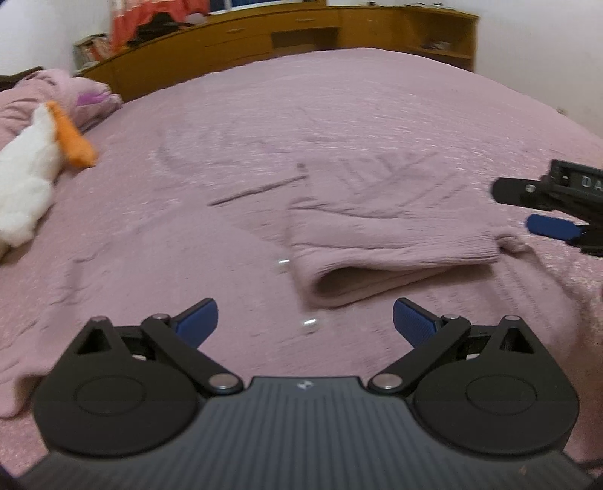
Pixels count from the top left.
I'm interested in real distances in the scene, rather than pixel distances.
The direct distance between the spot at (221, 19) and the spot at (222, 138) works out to 2.26 meters.
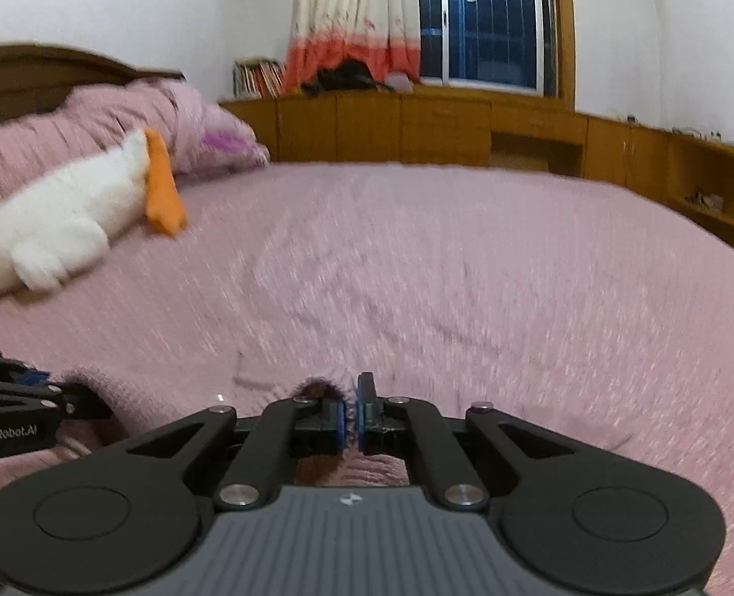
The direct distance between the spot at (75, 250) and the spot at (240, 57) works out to 2.69 meters.
